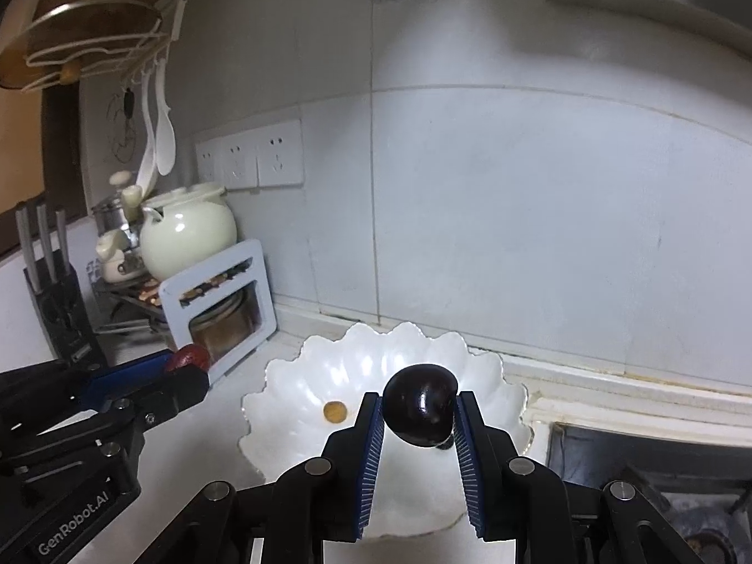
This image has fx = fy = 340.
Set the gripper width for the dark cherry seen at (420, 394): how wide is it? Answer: It measures about 0.025 m.
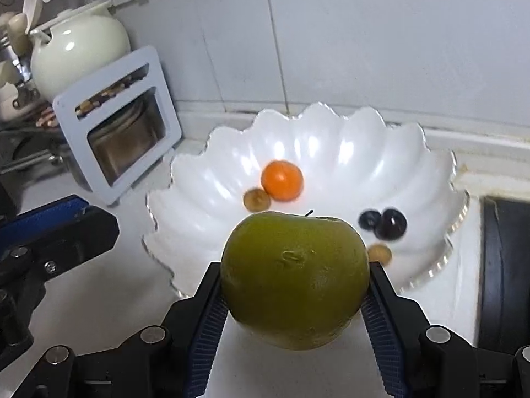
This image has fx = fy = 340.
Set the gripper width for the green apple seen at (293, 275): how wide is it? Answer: It measures about 0.046 m.
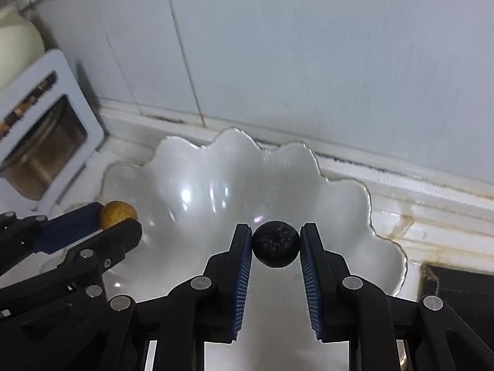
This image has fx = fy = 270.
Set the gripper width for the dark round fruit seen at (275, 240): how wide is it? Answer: It measures about 0.021 m.
